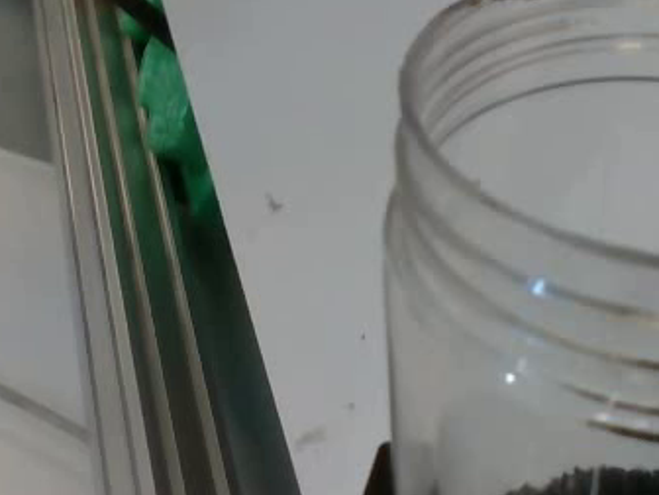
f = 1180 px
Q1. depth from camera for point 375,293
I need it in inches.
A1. 19.1 in

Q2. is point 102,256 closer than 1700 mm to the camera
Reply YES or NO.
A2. YES

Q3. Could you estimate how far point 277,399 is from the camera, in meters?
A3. 0.527 m

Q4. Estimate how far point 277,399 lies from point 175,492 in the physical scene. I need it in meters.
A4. 0.136 m

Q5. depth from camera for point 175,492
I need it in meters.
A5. 0.632 m

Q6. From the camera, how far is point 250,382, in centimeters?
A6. 84.2 cm

